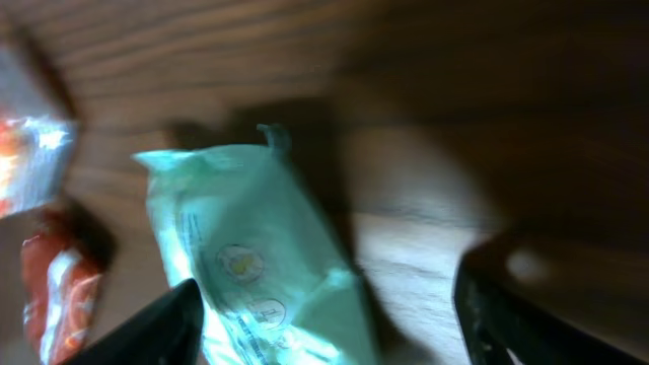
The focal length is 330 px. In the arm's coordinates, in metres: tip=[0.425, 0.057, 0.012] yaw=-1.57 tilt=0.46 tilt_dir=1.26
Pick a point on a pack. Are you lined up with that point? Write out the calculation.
Pack: pixel (243, 252)
Where the gripper would land: (335, 283)
Offset right in the image ≈ -0.025 m
Offset up in the image ≈ 0.011 m
Image right, in the arm's axes = (cos(yaw), sin(yaw)) = (cos(-1.57), sin(-1.57)) = (0.001, -1.000)
Image up, in the arm's axes = (-sin(yaw), cos(yaw)) = (1.000, 0.001)
Move = offset right × image right + offset up × image up = -0.025 × (0.001, -1.000) + 0.011 × (1.000, 0.001) = (0.011, 0.025) m
Goal = tip + move = (0.425, 0.057) + (0.011, 0.025) = (0.436, 0.082) m
Distance to move = √(0.011² + 0.025²) = 0.027 m
Lined up (within 0.02 m)? 0.027 ≥ 0.02, so no
